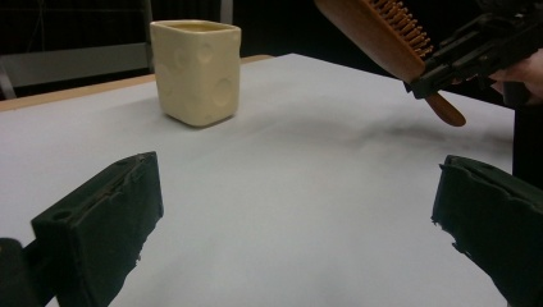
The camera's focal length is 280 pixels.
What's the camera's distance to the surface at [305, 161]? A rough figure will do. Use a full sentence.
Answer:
Along the camera's viewing axis, the surface at [305, 161] is 296 millimetres out.
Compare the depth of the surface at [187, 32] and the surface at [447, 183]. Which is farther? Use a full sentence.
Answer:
Checking the surface at [187, 32] against the surface at [447, 183], the farther from the camera turns out to be the surface at [187, 32].
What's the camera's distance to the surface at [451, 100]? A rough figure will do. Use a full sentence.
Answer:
Looking through the camera, the surface at [451, 100] is about 532 millimetres away.
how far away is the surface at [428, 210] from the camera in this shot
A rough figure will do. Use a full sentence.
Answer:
The photo places the surface at [428, 210] at a depth of 246 millimetres.
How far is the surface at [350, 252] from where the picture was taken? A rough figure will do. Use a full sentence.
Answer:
Relative to the camera, the surface at [350, 252] sits at a depth of 198 millimetres.
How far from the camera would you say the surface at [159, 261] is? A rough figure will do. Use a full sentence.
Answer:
Judging by eye, the surface at [159, 261] is 177 millimetres from the camera.
